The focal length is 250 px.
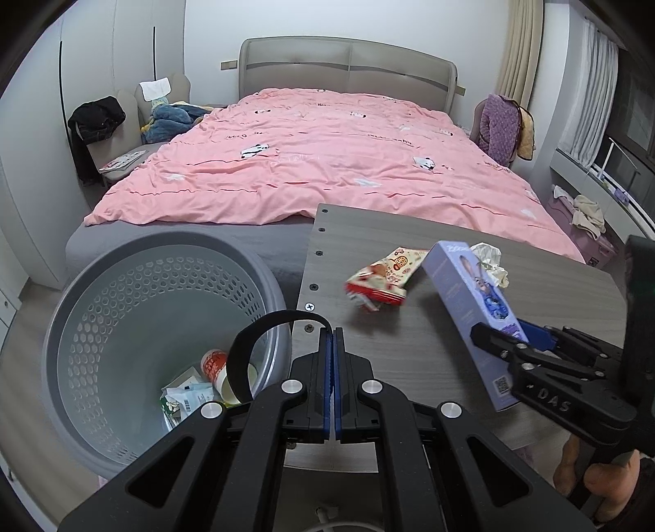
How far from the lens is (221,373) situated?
321 millimetres

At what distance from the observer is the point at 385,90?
1633 mm

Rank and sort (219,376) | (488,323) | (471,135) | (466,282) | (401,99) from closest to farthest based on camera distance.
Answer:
(488,323) → (466,282) → (219,376) → (471,135) → (401,99)

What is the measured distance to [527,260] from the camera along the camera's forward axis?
0.314 meters

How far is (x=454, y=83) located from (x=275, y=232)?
2214 mm

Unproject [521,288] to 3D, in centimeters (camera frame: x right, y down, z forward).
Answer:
(26.1, 1.2, 26.9)

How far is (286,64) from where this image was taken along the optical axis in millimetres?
1493

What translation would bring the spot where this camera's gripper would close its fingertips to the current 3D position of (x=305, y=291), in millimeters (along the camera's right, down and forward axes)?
(-22, -24, 107)

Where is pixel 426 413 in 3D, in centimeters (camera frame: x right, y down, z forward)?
(3.2, 4.4, 6.9)

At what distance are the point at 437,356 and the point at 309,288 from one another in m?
0.134

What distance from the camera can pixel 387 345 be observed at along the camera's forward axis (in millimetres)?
206

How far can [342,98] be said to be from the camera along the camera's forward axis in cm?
153.3

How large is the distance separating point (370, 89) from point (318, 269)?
213.3cm

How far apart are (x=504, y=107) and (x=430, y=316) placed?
168.9 centimetres

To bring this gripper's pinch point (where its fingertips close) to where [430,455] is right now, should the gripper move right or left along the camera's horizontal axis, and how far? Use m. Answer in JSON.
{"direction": "right", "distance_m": 0.032}

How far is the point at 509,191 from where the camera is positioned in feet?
2.413

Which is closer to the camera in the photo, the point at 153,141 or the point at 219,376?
the point at 219,376

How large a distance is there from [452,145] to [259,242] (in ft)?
3.634

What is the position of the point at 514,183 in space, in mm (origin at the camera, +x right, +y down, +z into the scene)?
(806, -418, 816)

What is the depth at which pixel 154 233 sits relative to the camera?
0.781 ft

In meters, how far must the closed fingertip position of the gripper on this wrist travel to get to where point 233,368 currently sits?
0.052

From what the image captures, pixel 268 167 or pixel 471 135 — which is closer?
pixel 268 167

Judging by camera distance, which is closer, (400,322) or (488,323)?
(488,323)

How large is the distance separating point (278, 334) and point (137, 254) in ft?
0.701

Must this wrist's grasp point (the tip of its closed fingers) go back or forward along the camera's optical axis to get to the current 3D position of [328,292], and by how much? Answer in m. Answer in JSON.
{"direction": "forward", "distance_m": 0.108}

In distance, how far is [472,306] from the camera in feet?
0.558

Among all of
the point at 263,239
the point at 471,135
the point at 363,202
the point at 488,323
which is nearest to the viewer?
the point at 488,323
